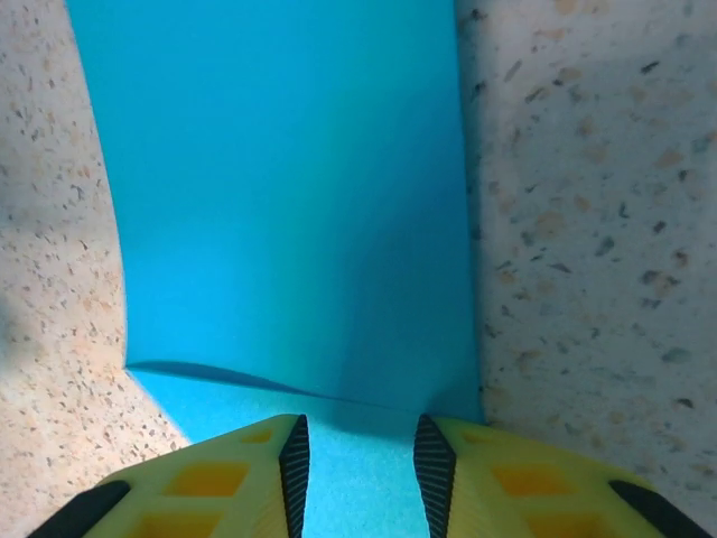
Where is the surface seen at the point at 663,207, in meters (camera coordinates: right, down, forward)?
(0.045, -0.010, 0.065)

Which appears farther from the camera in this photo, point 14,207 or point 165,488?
point 14,207

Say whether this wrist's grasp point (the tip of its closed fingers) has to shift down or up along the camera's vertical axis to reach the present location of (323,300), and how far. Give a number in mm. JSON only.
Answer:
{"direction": "up", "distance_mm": 29}

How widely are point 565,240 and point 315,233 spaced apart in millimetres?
47

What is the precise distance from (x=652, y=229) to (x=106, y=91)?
0.121m

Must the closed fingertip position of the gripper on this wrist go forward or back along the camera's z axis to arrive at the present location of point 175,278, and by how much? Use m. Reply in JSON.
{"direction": "forward", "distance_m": 0.019}

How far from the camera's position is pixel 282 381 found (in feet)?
0.344

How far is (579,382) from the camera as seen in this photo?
7.6cm

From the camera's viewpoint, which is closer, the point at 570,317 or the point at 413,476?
the point at 570,317

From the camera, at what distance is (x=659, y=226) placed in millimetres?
66

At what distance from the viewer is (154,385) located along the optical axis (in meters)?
0.129

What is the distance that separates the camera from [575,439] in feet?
0.260

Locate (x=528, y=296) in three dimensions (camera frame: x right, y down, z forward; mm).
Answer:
(29, 4, 77)

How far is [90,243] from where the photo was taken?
126 millimetres

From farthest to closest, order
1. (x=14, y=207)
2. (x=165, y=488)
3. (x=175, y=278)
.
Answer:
(x=14, y=207)
(x=175, y=278)
(x=165, y=488)

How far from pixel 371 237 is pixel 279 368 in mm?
41

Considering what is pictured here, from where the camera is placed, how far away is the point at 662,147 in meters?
0.063

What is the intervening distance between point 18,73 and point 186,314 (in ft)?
0.272

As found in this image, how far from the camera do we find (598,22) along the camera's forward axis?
63 millimetres

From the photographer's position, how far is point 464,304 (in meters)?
0.081

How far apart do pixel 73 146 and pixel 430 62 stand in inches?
3.97

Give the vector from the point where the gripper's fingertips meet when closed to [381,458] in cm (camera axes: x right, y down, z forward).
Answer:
(0.3, 0.7, 0.5)

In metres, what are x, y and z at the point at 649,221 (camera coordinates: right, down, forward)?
(0.044, -0.008, 0.066)

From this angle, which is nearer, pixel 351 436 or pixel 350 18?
pixel 350 18

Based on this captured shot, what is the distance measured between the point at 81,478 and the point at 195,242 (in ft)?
0.397

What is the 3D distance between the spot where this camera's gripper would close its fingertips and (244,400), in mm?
37

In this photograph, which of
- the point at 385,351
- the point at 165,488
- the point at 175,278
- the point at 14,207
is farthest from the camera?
the point at 14,207
